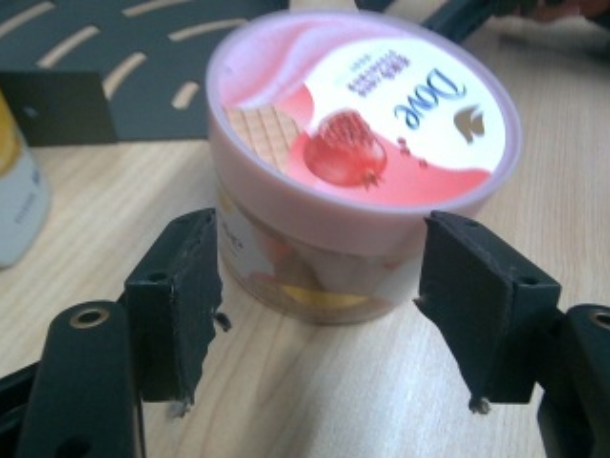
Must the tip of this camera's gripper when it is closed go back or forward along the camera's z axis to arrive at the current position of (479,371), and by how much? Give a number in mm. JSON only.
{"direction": "back", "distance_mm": 32}

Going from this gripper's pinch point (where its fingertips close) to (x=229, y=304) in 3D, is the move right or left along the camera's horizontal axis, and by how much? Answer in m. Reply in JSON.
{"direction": "left", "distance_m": 0.032}

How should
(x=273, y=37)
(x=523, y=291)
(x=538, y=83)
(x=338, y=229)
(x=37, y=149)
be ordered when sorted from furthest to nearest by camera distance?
1. (x=538, y=83)
2. (x=37, y=149)
3. (x=273, y=37)
4. (x=338, y=229)
5. (x=523, y=291)

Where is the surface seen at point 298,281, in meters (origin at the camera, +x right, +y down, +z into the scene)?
(-0.002, 0.017, 0.134)

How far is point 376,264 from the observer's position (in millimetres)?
121

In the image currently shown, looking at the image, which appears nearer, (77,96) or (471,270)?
(471,270)

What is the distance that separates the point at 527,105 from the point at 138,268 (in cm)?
26.8

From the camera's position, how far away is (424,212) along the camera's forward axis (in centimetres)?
9.4

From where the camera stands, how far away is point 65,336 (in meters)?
0.06

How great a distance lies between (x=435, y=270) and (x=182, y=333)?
57 millimetres

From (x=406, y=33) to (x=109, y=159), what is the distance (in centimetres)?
13.8

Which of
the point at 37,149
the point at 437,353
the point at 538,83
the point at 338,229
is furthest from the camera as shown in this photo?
the point at 538,83

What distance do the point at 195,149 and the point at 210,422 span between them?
0.407 ft

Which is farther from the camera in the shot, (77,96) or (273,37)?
(77,96)

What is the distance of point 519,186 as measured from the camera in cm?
21.9

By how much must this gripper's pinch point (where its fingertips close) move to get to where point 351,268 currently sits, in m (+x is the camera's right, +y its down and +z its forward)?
(0.010, 0.004, 0.010)

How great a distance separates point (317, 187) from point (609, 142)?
0.23 meters

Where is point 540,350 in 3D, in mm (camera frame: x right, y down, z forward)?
(42, 22, 75)

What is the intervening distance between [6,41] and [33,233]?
14.6 centimetres

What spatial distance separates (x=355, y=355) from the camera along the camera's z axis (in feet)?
0.50

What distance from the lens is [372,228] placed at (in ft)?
0.36

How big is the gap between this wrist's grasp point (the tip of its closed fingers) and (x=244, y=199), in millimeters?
27

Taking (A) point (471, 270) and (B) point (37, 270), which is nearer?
(A) point (471, 270)

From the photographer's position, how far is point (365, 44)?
14.2 centimetres

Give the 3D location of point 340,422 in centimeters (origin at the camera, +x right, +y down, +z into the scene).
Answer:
(1.2, 6.4, 13.8)

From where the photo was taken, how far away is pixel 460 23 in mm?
207

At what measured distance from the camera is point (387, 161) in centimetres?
11.7
